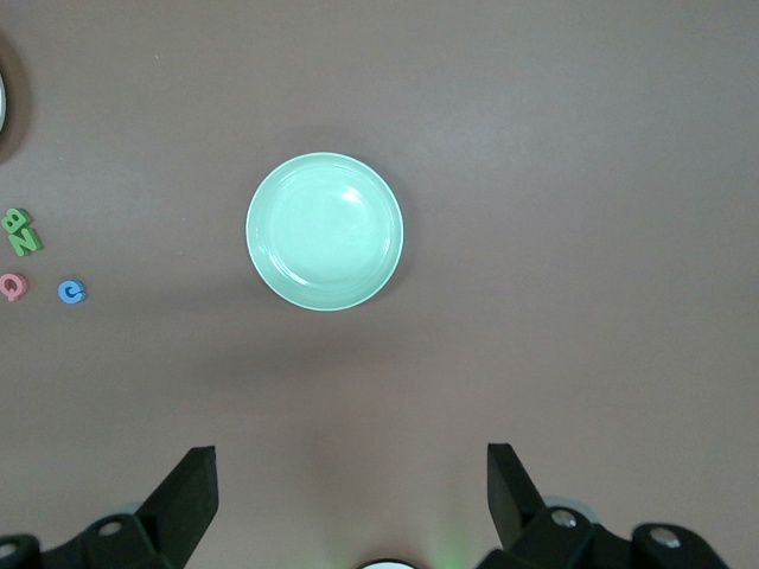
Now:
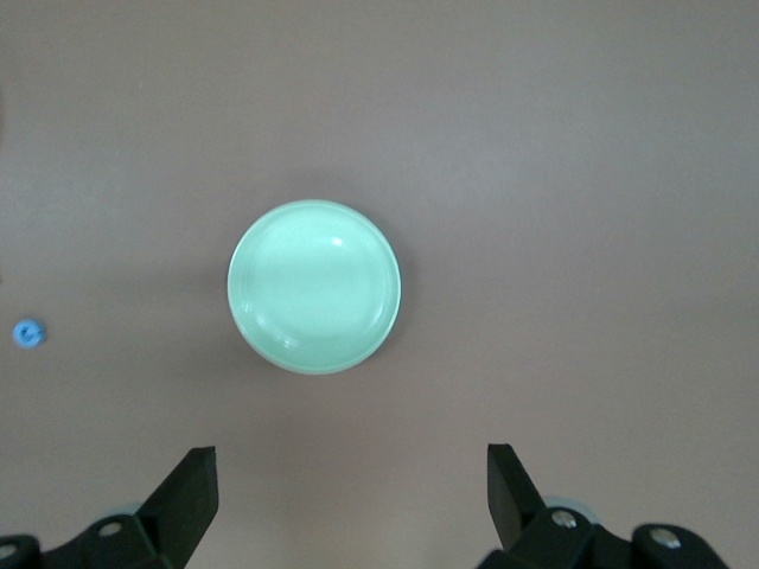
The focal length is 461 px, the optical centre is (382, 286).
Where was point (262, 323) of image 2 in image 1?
[278, 264]
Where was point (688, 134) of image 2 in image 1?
[667, 71]
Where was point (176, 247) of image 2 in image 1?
[198, 204]
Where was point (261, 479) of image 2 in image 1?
[285, 416]
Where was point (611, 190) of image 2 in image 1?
[596, 129]
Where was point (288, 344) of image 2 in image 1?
[301, 284]
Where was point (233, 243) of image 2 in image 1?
[249, 194]
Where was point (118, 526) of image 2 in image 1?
on the gripper
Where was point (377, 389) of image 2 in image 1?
[387, 327]
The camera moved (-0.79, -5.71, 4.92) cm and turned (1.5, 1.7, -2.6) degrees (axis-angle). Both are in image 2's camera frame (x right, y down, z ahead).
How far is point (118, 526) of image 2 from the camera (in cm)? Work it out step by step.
Match in image 1: it moves with the camera, so can't triangulate
Depth by eye ≈ 10.4 cm
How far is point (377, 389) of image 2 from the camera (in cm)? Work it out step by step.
Match in image 1: (387, 327)
Lens distortion: small
With the camera's turn undone = (387, 327) rotated by (-1.5, -1.7, 2.6) degrees = (371, 339)
Shift in y = 339 − 389 = -50 px
Pixels from centre = 339 − 286 = 53 px
Depth = (focal length × move down − pixels from centre × move ahead) ÷ shift = (461 × (-5.71) − 53 × 4.92) ÷ (-50) = (-2632.31 − 260.76) ÷ (-50) = -2893.07 ÷ (-50) = 57.9 cm
